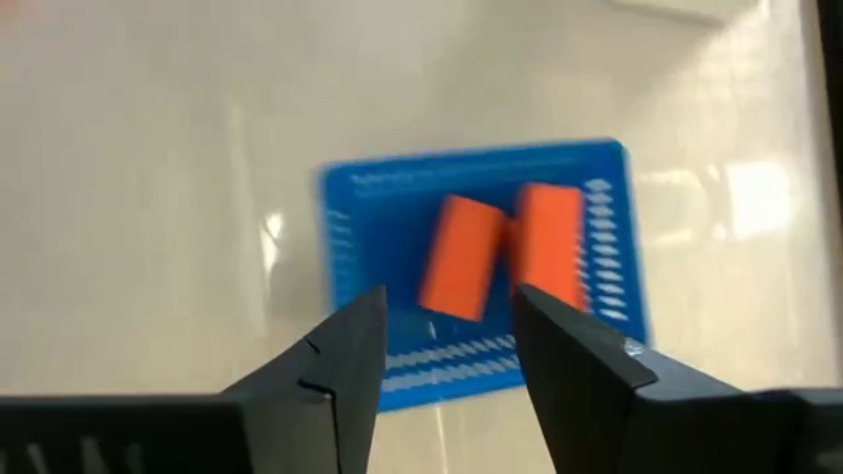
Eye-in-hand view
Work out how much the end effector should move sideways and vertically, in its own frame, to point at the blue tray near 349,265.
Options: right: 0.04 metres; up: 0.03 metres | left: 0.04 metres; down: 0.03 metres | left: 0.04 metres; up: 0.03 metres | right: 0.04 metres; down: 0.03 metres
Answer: left: 0.04 metres; down: 0.03 metres
